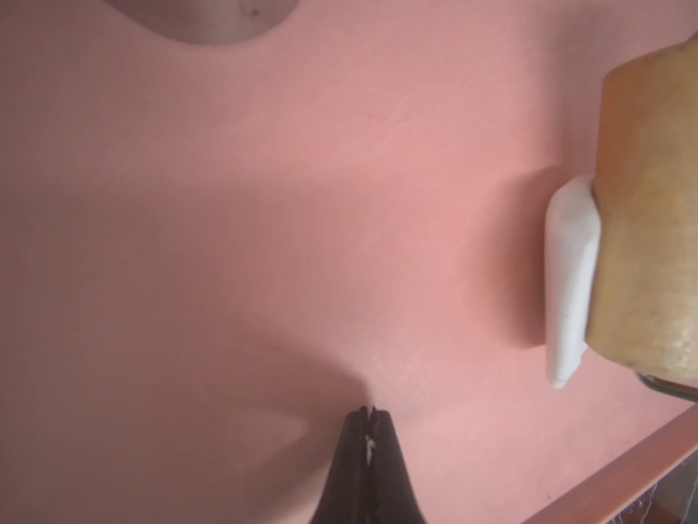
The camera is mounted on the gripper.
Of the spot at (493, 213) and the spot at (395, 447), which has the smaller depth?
The spot at (395, 447)
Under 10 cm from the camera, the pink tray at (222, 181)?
Yes
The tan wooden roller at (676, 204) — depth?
8.0 cm
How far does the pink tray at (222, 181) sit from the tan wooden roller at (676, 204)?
12.8 cm
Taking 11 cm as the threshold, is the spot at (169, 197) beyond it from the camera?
No
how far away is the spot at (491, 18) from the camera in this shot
9.6 cm
